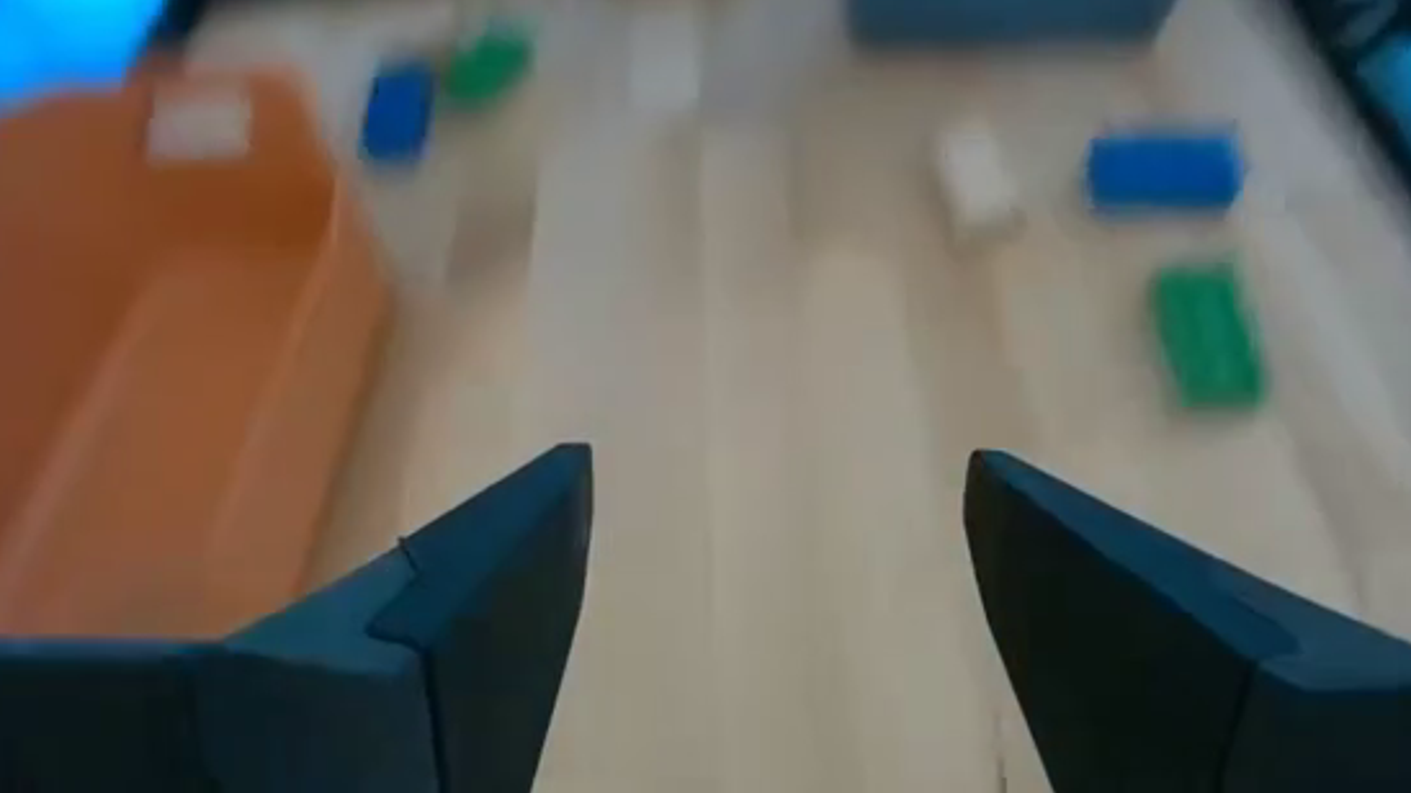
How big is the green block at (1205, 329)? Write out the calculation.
Actual span: about 6.3 cm
Endpoints: (1190, 266), (1224, 407)
Span in pixels = sqrt((1224 - 1190)^2 + (407 - 266)^2) = 145 px
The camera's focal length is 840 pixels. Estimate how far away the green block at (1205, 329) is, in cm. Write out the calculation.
Depth = focal length * actual span / span in pixels = 840 * 6.3 / 145 = 36.5 cm
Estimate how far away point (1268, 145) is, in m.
0.418
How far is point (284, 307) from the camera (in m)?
0.455
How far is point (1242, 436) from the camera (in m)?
0.338
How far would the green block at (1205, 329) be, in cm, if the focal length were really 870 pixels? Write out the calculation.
Depth = focal length * actual span / span in pixels = 870 * 6.3 / 145 = 37.8 cm
